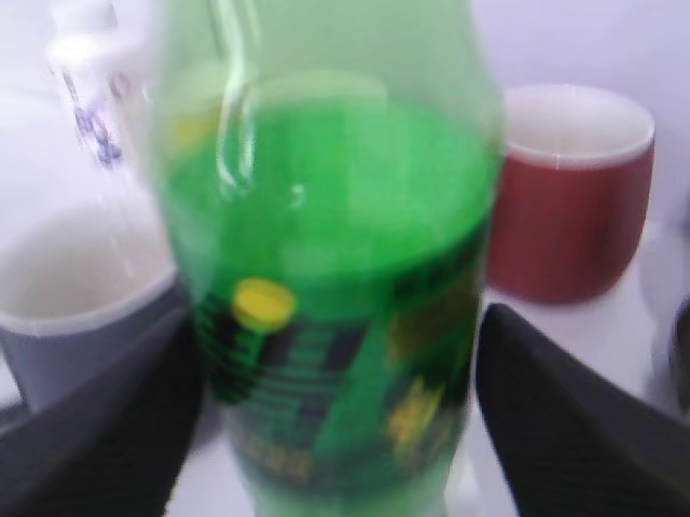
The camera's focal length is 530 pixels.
Tell me how far into the scene pixel 93,399 sits, measured from the camera.
A: 2 in
B: 3 in
-> B
In this photo, does pixel 168,421 lie less than 3 in from the point the shot was taken from?
A: Yes
B: No
-> B
whether the red mug at 571,194 is farther from the viewer than pixel 592,393
A: No
B: Yes
-> B
which is nearer, pixel 90,365 or pixel 567,143
A: pixel 567,143
B: pixel 90,365
-> B
